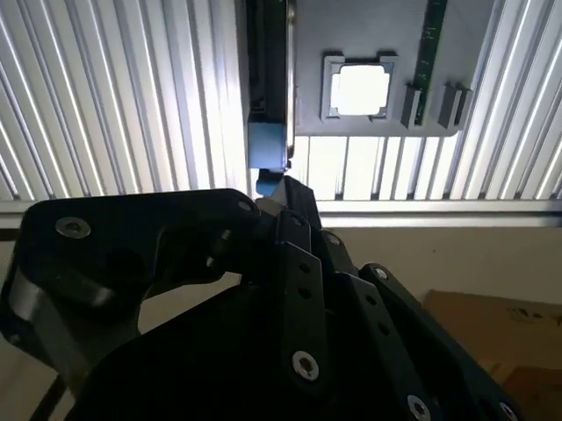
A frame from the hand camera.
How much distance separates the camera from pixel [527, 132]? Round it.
34cm
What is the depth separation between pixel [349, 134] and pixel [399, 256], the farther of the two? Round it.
94cm
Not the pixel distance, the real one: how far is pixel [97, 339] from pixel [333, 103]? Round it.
28cm
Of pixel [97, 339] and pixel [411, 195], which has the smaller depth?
Pixel [97, 339]
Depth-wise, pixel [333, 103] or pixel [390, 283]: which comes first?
Pixel [390, 283]
